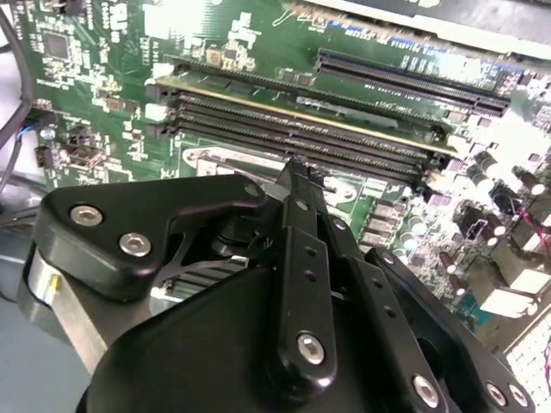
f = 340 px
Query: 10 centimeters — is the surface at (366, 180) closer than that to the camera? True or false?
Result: False.
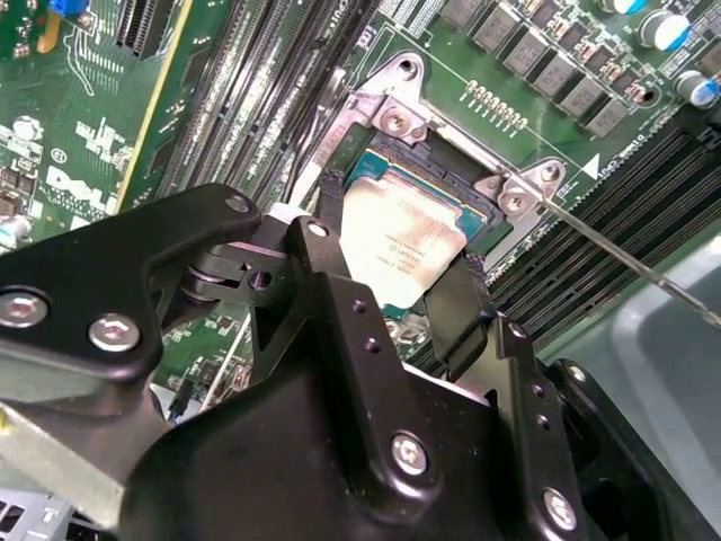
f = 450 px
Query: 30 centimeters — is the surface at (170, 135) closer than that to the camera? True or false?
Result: True.
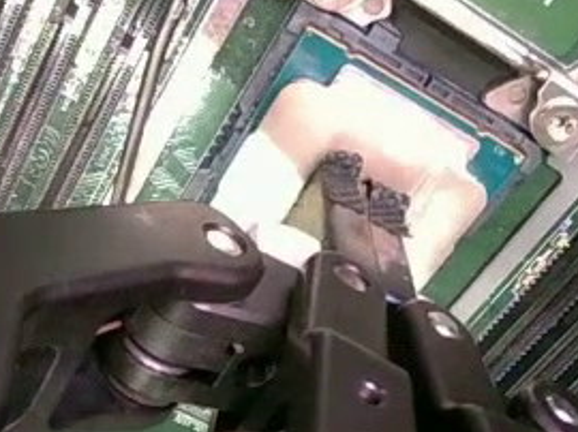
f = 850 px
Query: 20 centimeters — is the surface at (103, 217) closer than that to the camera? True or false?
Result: True.
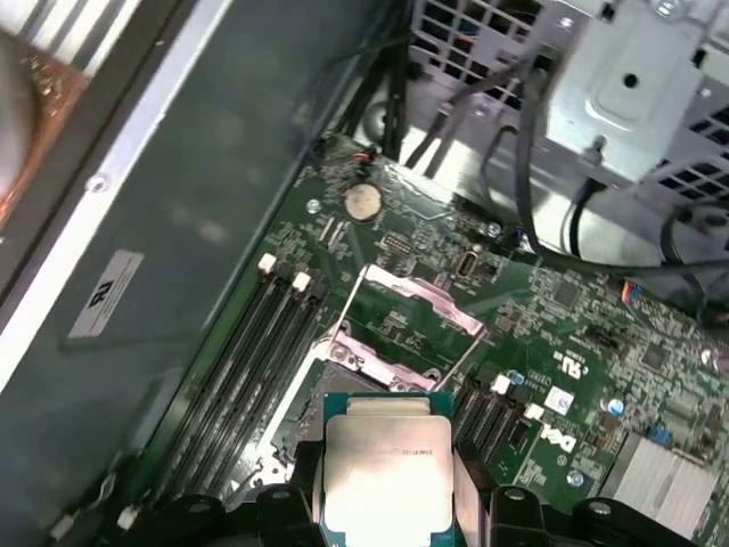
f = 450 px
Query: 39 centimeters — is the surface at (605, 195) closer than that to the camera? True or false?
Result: True.
